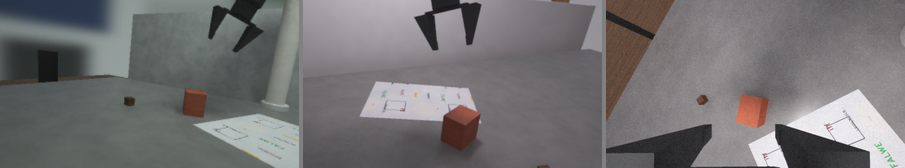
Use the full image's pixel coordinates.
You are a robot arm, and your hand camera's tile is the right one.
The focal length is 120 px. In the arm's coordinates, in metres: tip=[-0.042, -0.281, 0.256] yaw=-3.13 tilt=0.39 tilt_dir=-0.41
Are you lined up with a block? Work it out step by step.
Block: pixel (751, 111)
Where the gripper would land: (775, 116)
Gap right in the picture ≈ -0.042 m
Gap up in the picture ≈ 0.013 m
Picture right, in the arm's axes = (cos(yaw), sin(yaw)) = (cos(-3.13), sin(-3.13)) = (-1.000, -0.012)
Picture up, in the arm's axes = (-sin(yaw), cos(yaw)) = (0.012, -1.000)
Move = gap right · picture right + gap up · picture up = -0.042 · (-1.000, -0.012) + 0.013 · (0.012, -1.000) = (0.042, -0.012) m
Target = tip + move = (-0.042, -0.281) + (0.042, -0.012) = (0.000, -0.293) m
Distance to move = √(0.042² + (-0.012)²) = 0.044 m
Lined up (within 0.02 m)? 0.044 ≥ 0.02, so no
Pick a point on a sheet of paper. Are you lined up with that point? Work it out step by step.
Sheet of paper: pixel (843, 127)
Where the gripper would land: (775, 116)
Gap right in the picture ≈ 0.149 m
Gap up in the picture ≈ -0.019 m
Picture right, in the arm's axes = (cos(yaw), sin(yaw)) = (cos(-3.13), sin(-3.13)) = (-1.000, -0.012)
Picture up, in the arm's axes = (-sin(yaw), cos(yaw)) = (0.012, -1.000)
Move = gap right · picture right + gap up · picture up = 0.149 · (-1.000, -0.012) + (-0.019) · (0.012, -1.000) = (-0.149, 0.017) m
Target = tip + move = (-0.042, -0.281) + (-0.149, 0.017) = (-0.191, -0.264) m
Distance to move = √((-0.149)² + 0.017²) = 0.150 m
Lined up (within 0.02 m)? 0.150 ≥ 0.02, so no
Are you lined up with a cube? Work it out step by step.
Cube: pixel (702, 100)
Where the gripper would land: (775, 116)
Gap right in the picture ≈ -0.224 m
Gap up in the picture ≈ 0.043 m
Picture right, in the arm's axes = (cos(yaw), sin(yaw)) = (cos(-3.13), sin(-3.13)) = (-1.000, -0.012)
Picture up, in the arm's axes = (-sin(yaw), cos(yaw)) = (0.012, -1.000)
Move = gap right · picture right + gap up · picture up = -0.224 · (-1.000, -0.012) + 0.043 · (0.012, -1.000) = (0.225, -0.040) m
Target = tip + move = (-0.042, -0.281) + (0.225, -0.040) = (0.183, -0.321) m
Distance to move = √(0.225² + (-0.040)²) = 0.229 m
Lined up (within 0.02 m)? 0.229 ≥ 0.02, so no
